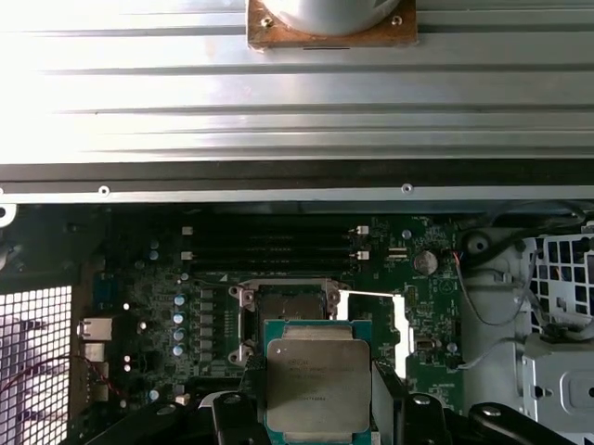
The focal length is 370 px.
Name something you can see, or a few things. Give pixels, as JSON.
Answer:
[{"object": "cpu cover", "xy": [406, 332]}]

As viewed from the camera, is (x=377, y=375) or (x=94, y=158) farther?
(x=94, y=158)

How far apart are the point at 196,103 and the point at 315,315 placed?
8.83 inches

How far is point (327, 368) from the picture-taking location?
0.490ft

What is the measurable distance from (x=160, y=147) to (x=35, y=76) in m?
0.14

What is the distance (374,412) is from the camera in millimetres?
143

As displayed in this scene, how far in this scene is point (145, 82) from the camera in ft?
1.15

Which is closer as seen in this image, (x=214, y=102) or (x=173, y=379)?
(x=173, y=379)

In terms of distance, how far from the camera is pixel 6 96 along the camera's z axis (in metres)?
0.35

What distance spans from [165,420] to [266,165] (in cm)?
10.7

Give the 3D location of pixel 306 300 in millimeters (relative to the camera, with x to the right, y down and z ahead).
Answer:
(8, 62, 306)

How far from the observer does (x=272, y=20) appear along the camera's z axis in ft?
1.12

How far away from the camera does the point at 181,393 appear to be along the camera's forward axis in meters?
0.30

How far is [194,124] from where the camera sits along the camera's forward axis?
345mm

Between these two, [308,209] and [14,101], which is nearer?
[308,209]

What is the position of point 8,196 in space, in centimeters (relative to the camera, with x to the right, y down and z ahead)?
(-13.2, -1.4, 16.6)

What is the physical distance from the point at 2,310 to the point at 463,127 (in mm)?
379

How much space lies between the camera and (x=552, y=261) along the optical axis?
28.3 cm
